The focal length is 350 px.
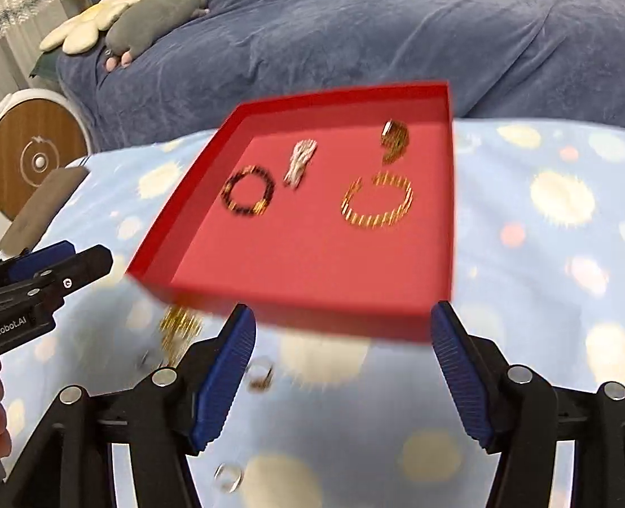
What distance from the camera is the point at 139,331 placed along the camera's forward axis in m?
0.28

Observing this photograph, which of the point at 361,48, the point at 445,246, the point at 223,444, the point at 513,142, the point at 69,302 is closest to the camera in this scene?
the point at 223,444

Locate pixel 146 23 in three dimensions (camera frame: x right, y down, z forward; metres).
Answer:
(-0.595, -0.763, 0.900)

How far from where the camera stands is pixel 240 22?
81.9cm

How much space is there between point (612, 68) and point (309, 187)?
730 millimetres

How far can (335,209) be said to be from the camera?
11.60 inches

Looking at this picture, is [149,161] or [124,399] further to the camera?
[149,161]

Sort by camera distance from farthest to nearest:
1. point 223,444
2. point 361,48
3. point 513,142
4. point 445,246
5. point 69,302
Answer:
point 361,48
point 69,302
point 513,142
point 445,246
point 223,444

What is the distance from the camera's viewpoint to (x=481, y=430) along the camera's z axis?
0.218 feet

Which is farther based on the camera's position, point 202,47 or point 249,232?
point 202,47

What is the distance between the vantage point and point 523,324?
19.0 centimetres

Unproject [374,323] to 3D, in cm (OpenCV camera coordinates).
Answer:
(3.4, 3.9, 18.7)

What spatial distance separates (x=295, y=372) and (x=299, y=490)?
0.260 feet

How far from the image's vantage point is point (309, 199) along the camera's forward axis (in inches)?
12.23

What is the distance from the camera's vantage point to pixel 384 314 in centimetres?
17.5

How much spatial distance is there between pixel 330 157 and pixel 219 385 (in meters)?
0.29

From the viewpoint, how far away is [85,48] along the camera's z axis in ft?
2.95

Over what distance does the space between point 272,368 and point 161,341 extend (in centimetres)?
10.5

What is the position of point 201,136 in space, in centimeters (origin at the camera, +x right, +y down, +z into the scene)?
(-15.4, -15.6, 43.6)

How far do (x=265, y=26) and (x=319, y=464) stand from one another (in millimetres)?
915

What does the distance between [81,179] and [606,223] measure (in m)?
0.71

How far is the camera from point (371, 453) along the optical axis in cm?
17.6

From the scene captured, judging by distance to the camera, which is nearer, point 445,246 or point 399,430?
point 399,430
